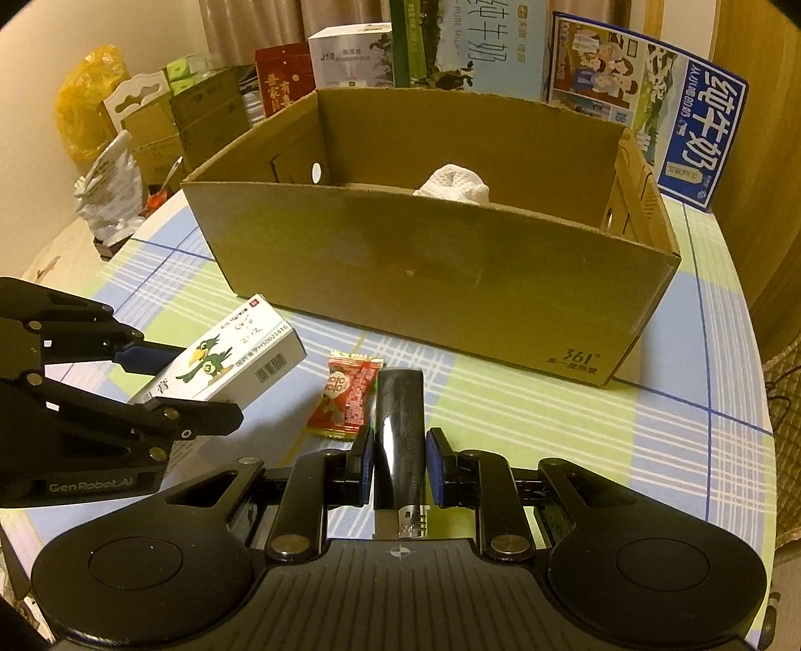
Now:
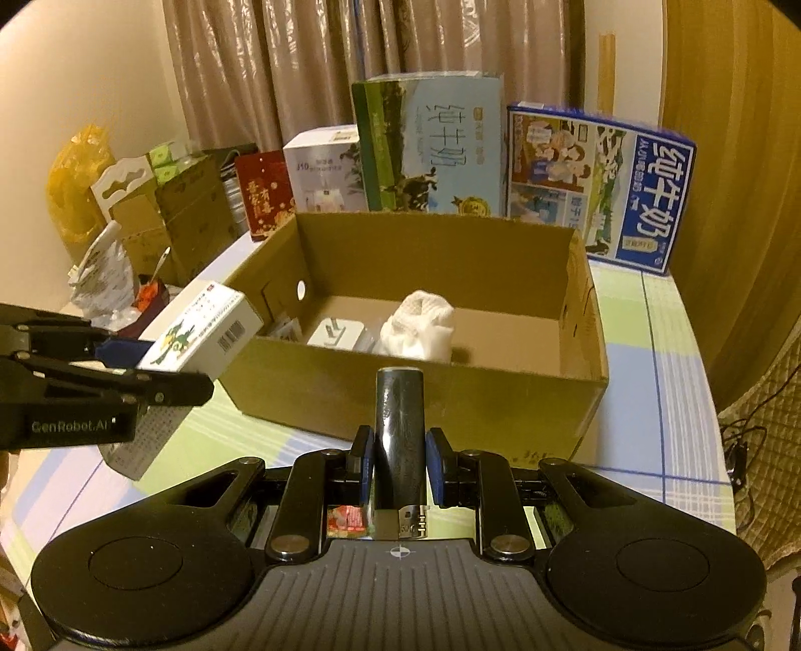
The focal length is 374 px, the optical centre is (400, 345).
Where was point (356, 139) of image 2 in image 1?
[388, 29]
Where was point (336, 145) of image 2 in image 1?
[366, 34]
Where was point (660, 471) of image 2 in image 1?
[705, 404]
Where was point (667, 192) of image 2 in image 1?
[716, 123]
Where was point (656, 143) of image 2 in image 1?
[708, 72]
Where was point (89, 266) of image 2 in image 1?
[96, 176]
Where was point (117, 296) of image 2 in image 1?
[124, 206]
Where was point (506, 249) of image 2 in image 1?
[548, 139]
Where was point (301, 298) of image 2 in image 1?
[316, 181]
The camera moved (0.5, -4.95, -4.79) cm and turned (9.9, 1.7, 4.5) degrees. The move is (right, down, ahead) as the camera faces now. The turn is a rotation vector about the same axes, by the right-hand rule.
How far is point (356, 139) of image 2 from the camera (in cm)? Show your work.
In image 1: (388, 29)
Lens distortion: too large to triangulate
Estimated depth ≈ 47.1 cm
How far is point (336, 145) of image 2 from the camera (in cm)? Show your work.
In image 1: (366, 34)
Lens distortion: too large to triangulate
Estimated depth ≈ 47.6 cm
